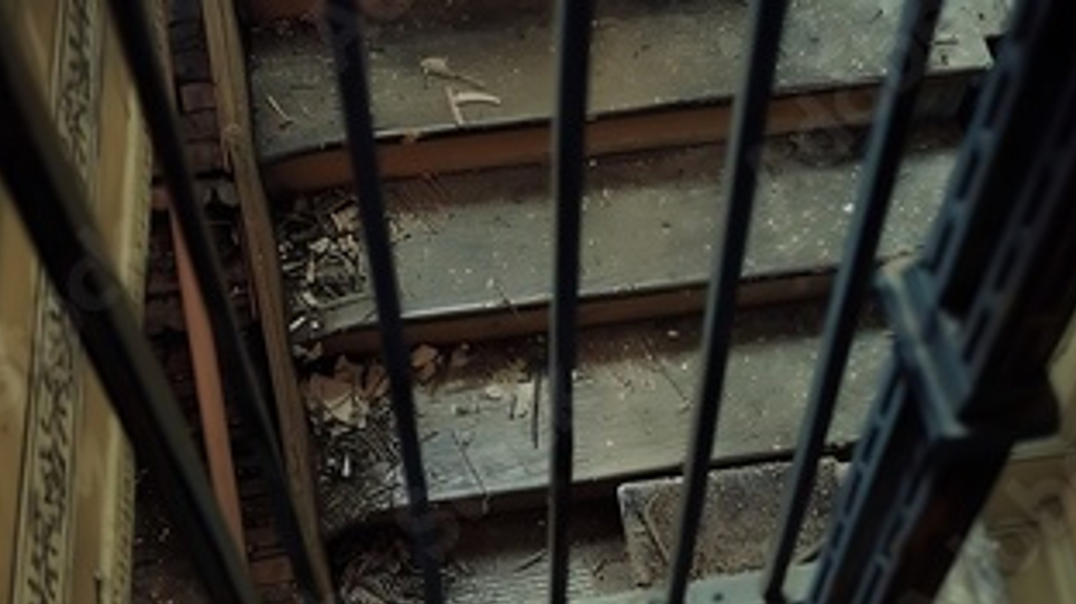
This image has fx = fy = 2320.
Could you estimate how far the wooden plank at <619, 232> is from the camera, in meters? Just the number.
3.07
